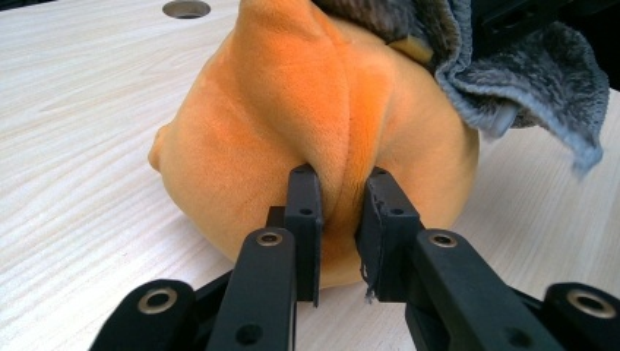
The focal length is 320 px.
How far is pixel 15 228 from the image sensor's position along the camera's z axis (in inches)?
6.39

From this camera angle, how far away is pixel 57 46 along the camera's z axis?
0.892 feet

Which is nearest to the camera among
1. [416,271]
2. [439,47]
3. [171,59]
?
[416,271]

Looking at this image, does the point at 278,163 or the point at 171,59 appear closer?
the point at 278,163

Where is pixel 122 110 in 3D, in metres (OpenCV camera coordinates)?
(-0.136, -0.047, 0.228)

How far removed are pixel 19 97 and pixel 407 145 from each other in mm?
274

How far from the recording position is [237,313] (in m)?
0.050

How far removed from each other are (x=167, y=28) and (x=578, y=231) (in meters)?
0.377

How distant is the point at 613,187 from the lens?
23.1 cm

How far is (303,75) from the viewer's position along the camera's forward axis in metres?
0.084

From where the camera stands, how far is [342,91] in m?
0.084

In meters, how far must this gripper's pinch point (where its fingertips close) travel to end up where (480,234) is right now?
0.125

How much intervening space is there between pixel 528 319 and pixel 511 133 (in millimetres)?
258

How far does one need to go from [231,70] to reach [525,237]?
0.650ft

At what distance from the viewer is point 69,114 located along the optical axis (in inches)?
8.64

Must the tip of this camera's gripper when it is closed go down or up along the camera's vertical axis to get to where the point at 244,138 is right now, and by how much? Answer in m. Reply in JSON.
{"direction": "up", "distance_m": 0.019}

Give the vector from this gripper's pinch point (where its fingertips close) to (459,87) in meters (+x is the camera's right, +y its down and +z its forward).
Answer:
(0.046, -0.040, 0.003)

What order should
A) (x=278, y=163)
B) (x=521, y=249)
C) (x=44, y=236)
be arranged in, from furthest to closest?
(x=521, y=249) > (x=44, y=236) > (x=278, y=163)

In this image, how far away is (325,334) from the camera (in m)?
0.147

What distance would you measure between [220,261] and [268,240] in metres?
0.105

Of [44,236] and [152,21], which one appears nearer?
[44,236]

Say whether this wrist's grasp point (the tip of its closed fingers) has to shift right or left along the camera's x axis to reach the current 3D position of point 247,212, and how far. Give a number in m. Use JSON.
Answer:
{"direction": "left", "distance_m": 0.030}

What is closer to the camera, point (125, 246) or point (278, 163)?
point (278, 163)

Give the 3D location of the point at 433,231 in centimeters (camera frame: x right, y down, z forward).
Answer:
(2.8, 1.3, 7.2)

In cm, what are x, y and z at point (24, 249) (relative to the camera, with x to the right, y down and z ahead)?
(-14.2, 3.7, 15.6)

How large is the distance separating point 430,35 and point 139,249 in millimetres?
166

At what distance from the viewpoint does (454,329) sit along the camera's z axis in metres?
0.052
